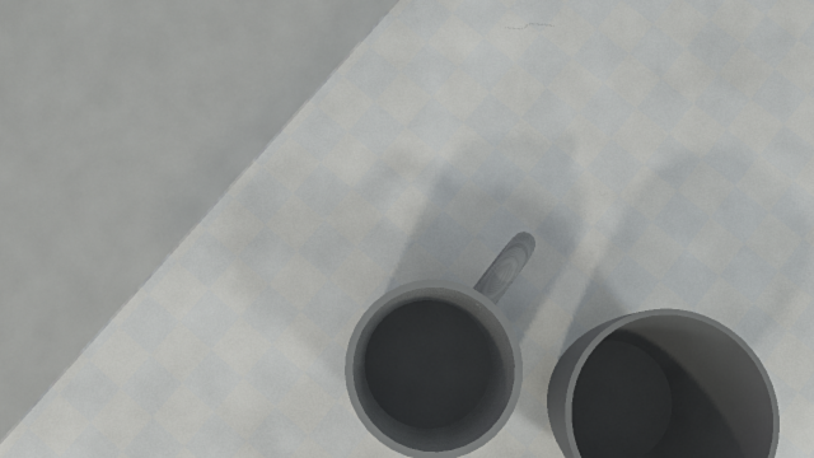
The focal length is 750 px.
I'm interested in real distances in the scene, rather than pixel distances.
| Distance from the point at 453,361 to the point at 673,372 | 0.100 meters |
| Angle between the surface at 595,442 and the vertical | 90° |
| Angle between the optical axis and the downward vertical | 9° |
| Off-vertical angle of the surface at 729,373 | 3° |
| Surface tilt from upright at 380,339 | 89° |
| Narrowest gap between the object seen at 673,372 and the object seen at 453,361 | 0.016 meters |
